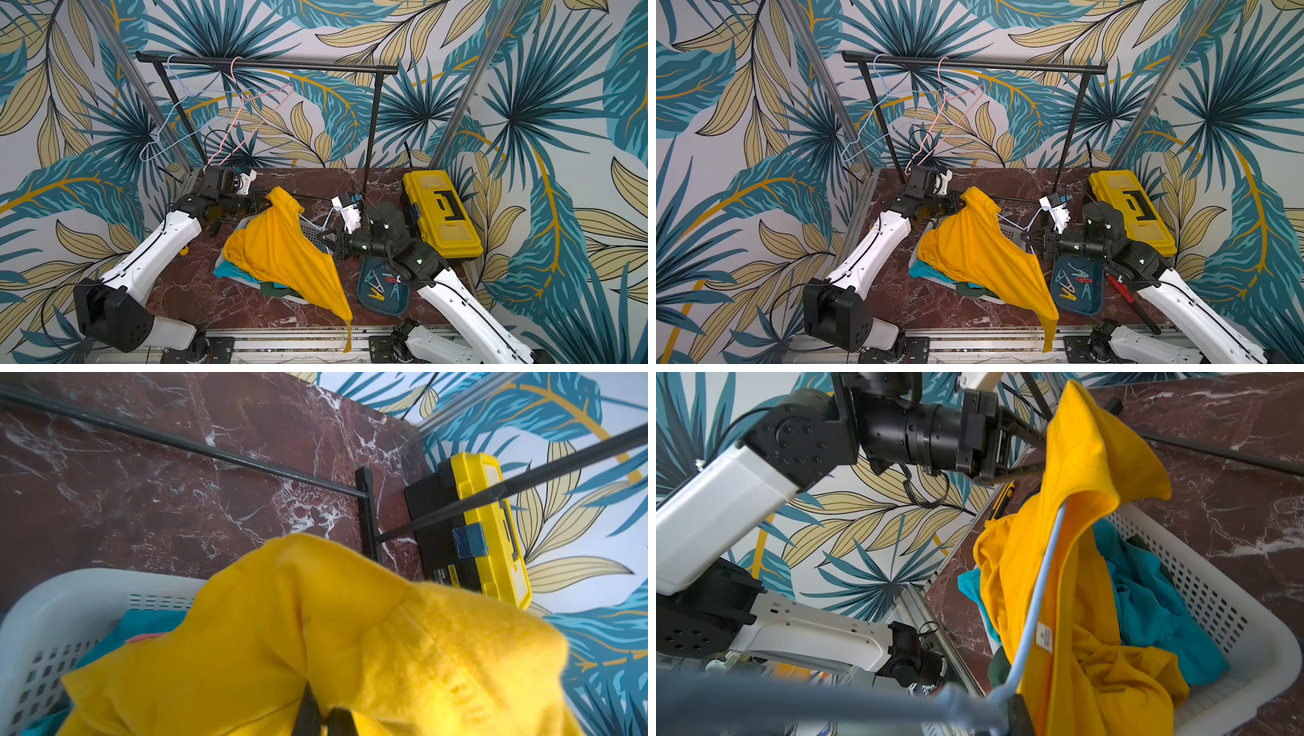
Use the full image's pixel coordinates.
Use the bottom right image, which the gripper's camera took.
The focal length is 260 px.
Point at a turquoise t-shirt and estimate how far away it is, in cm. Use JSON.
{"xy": [1151, 604], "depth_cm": 29.1}
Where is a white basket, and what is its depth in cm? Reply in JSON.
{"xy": [1239, 652], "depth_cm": 27.0}
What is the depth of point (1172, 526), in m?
0.413
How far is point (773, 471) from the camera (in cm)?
23.3
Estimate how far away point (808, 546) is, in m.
0.617
